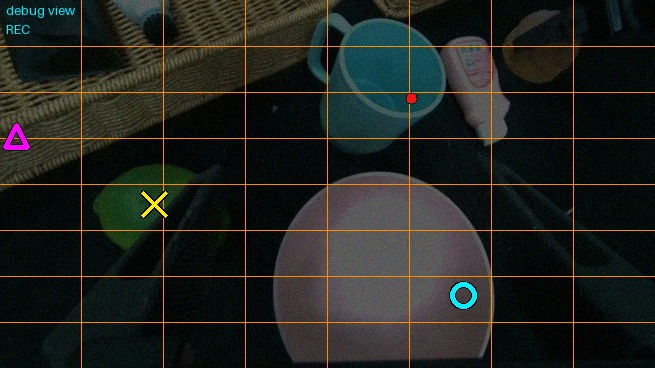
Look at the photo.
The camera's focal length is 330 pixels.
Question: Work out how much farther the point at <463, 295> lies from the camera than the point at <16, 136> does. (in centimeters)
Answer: My estimate is 4.1 cm.

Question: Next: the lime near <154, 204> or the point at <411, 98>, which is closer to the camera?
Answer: The lime near <154, 204>, it seems.

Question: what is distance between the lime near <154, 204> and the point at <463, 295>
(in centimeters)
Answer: My estimate is 22.1 cm.

